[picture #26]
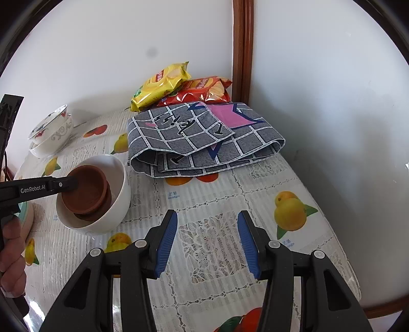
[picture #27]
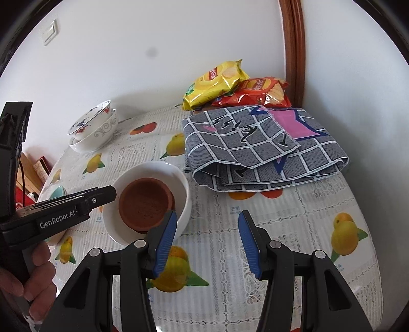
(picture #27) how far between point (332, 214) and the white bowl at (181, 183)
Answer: 21.9 centimeters.
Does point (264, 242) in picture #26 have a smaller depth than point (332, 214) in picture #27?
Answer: Yep.
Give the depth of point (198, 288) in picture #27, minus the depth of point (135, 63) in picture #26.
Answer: -22.5 centimeters.
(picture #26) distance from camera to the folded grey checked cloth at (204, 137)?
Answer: 26.4 centimeters.
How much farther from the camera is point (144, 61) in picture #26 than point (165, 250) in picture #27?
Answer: 30.4 centimeters.
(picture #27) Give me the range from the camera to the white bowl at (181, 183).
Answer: 18.8 centimeters.
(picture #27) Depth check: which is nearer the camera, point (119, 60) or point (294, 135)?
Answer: Point (294, 135).
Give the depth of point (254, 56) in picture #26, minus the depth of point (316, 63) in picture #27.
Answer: 11.3 centimeters.
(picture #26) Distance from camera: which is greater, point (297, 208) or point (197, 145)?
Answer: Point (197, 145).
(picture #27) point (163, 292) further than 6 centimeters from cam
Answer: Yep.
